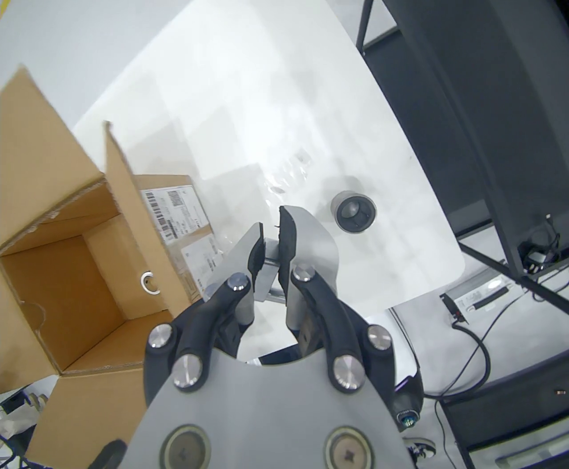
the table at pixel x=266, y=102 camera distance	32.9cm
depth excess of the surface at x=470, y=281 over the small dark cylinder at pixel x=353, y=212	55.1cm
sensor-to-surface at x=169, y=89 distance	35.4cm
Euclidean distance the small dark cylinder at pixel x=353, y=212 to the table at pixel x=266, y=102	21.7cm
